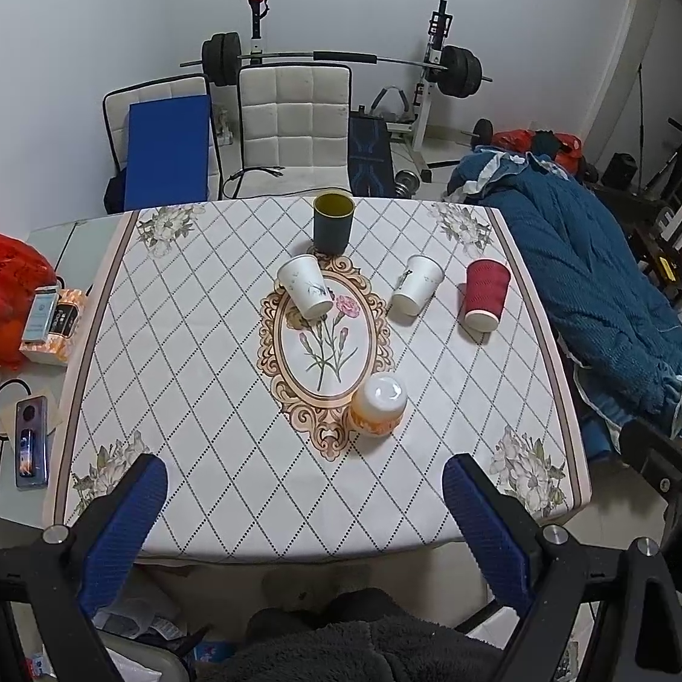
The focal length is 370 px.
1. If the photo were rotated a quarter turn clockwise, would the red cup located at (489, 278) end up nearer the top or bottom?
Bottom.
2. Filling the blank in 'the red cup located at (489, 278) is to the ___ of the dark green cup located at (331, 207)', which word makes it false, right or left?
Left.
